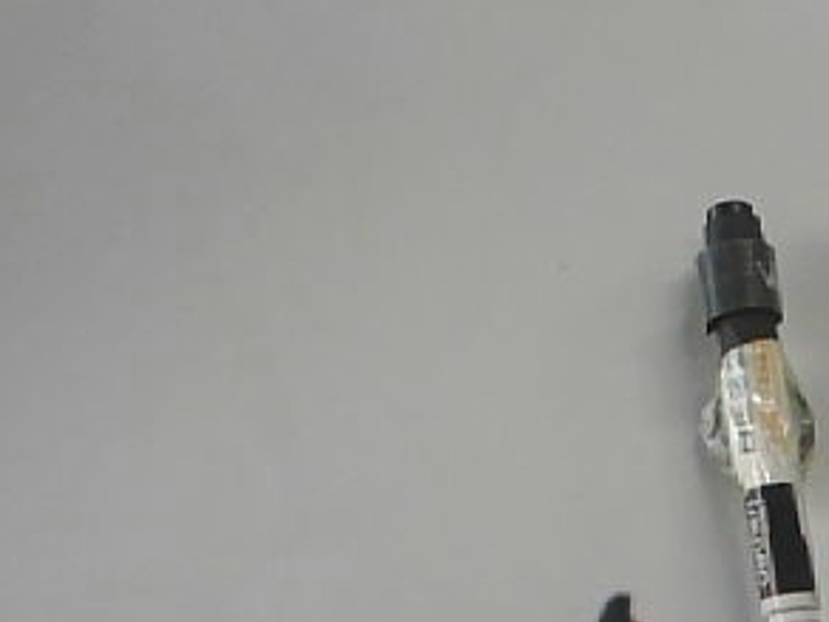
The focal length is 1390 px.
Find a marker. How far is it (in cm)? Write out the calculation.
Location: (759, 418)
Endpoints: (750, 204), (764, 619)
Apparent span = sqrt((764 - 750)**2 + (619 - 204)**2) = 415 px
Actual span ~ 10.9 cm
Depth = focal length * actual span / apparent span = 1390 * 10.9 / 415 = 36.5 cm
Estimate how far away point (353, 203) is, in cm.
40.0
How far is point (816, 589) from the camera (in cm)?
34.1
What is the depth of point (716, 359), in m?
0.38
